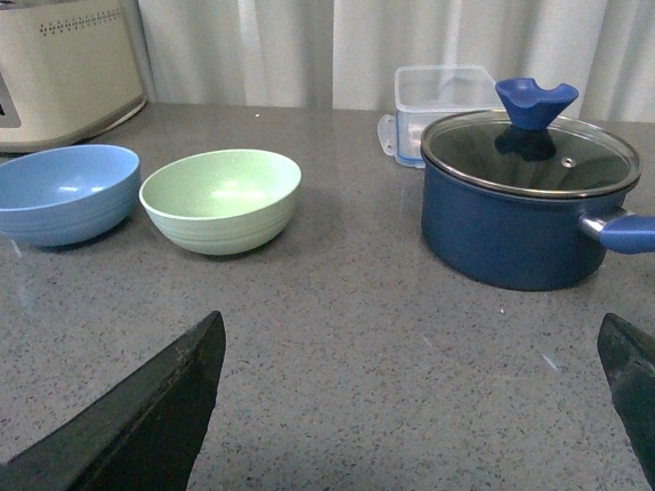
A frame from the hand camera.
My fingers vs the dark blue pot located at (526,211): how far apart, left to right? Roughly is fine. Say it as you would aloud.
Right: ten centimetres.
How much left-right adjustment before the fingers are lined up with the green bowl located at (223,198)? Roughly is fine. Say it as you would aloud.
Left: fifteen centimetres.
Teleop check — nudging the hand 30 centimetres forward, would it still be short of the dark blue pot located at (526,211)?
Nope.
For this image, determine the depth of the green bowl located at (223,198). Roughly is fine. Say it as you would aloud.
Forty-three centimetres.
